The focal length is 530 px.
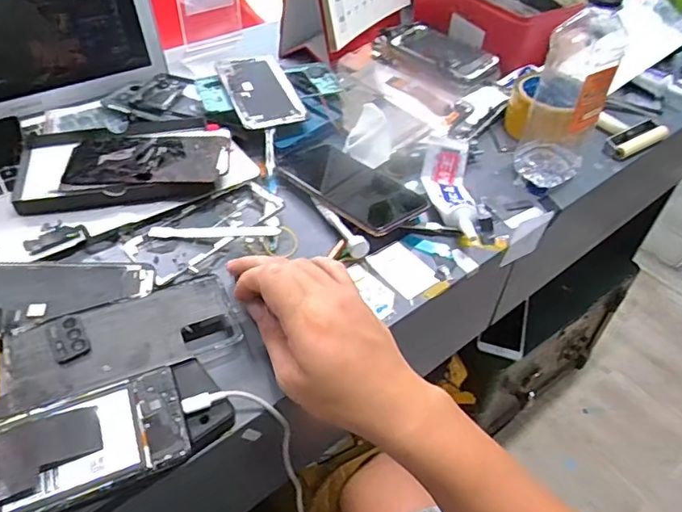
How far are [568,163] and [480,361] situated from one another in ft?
1.488

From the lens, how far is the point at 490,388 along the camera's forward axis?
942mm

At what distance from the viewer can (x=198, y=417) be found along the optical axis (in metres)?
0.347

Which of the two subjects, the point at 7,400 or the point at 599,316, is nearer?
the point at 7,400

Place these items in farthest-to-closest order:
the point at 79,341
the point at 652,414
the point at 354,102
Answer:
the point at 652,414 > the point at 354,102 > the point at 79,341

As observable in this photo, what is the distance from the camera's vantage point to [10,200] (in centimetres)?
48.3

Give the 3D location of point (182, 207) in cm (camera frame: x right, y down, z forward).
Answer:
(-15.2, -4.6, 50.6)

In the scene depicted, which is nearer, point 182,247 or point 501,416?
point 182,247

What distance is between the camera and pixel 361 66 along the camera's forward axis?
2.275 feet

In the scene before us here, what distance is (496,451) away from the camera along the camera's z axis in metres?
0.365

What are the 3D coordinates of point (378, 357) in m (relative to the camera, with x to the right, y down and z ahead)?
(0.025, 0.068, 0.350)

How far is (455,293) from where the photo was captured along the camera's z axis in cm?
63.3

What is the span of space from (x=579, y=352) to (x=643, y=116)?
60.3 centimetres

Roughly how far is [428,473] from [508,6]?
0.636 metres

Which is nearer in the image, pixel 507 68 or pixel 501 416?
pixel 507 68

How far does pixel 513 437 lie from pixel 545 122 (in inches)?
35.13

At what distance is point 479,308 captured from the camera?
62.8 centimetres

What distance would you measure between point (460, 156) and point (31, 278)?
405 millimetres

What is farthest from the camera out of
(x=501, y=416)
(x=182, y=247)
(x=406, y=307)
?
(x=501, y=416)

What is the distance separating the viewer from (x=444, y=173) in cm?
54.5

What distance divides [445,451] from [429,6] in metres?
0.682

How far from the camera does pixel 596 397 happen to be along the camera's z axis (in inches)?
47.00

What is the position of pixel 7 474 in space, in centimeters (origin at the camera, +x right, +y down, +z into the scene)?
(-19.5, 12.8, 30.9)
